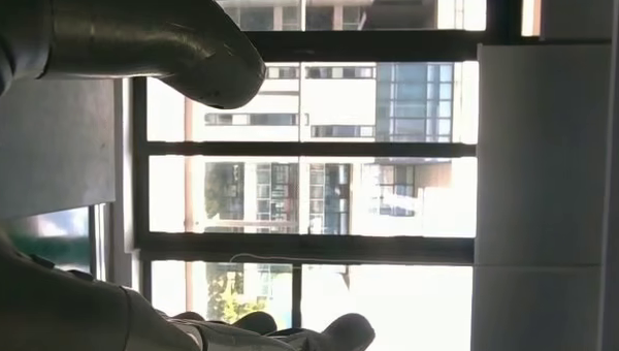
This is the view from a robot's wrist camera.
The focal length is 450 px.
A string stretched from the point at (427, 11) to the point at (259, 153) would measure 0.83m.
The camera is separated from the point at (451, 252) by 1.74m.
Along the camera's viewing axis, the point at (427, 11) is 1.75m out.
The distance of the point at (451, 252) from the point at (549, 36) is about 0.81m.
The point at (586, 155) appears at a camera distance of 1.56m.
Taking depth into account, the point at (502, 336) and the point at (366, 27) are 1.23m apart.
The point at (259, 153) sits 1.83m from the camera.
